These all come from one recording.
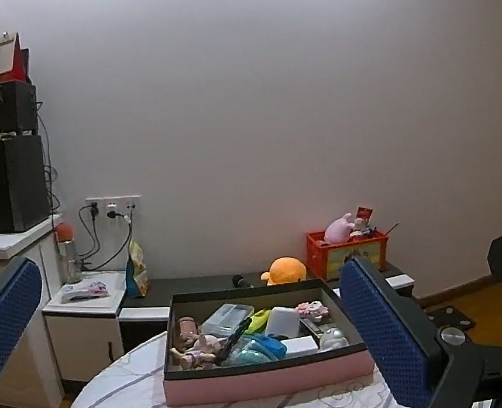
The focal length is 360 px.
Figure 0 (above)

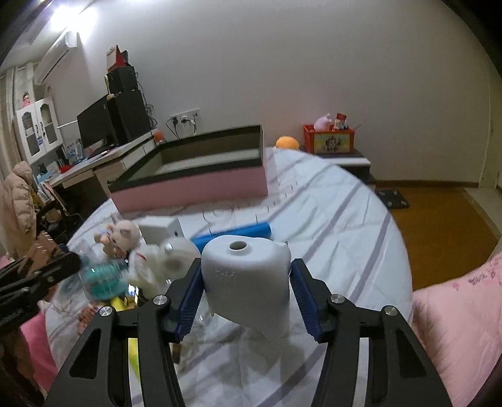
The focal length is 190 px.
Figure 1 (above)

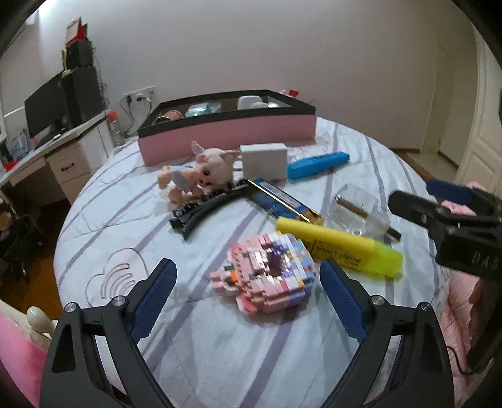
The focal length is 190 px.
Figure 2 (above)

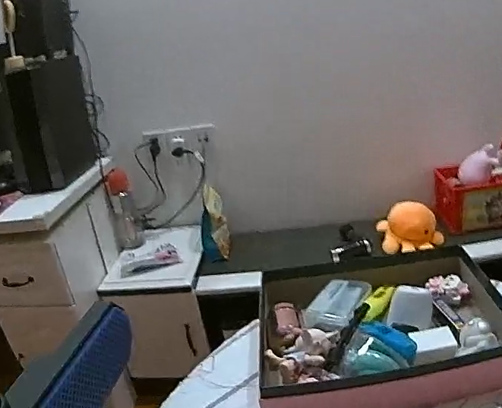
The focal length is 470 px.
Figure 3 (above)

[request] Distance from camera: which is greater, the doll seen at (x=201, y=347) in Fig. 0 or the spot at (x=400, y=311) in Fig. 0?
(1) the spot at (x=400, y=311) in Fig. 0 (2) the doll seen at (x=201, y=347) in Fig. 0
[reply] 2
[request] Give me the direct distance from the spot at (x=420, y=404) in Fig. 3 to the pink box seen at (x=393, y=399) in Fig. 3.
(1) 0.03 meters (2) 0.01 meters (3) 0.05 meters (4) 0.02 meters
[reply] 1
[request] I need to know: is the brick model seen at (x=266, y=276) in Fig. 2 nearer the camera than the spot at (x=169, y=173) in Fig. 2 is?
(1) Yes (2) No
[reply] 1
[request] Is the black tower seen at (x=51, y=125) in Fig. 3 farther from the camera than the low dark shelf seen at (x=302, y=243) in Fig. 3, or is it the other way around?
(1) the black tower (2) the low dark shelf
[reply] 2
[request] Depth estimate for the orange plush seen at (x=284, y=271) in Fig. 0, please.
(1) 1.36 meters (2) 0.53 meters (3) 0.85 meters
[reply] 1
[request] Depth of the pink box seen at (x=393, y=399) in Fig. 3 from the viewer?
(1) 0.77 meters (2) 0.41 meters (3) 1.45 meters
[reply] 2
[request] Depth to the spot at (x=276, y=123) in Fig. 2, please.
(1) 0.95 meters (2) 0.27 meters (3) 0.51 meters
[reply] 2
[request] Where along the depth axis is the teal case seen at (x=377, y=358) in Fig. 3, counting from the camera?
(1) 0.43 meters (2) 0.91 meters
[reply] 1
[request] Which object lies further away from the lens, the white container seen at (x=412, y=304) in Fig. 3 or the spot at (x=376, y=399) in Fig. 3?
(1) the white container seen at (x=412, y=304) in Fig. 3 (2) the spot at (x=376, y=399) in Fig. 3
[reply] 1
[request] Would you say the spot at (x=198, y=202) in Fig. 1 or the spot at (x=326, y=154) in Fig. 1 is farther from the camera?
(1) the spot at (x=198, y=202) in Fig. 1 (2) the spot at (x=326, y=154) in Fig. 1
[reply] 2
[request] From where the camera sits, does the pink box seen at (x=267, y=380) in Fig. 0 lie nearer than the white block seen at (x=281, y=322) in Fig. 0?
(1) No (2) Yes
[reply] 2
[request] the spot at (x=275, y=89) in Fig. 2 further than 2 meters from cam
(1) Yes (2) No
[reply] 2
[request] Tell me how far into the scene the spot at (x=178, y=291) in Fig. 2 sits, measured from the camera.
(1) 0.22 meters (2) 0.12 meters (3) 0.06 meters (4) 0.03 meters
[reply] 2
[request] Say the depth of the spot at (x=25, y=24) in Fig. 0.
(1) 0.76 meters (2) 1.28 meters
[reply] 2
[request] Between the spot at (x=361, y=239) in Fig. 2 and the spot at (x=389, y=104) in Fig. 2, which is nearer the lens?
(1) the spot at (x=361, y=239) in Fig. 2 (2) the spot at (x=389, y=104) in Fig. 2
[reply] 1
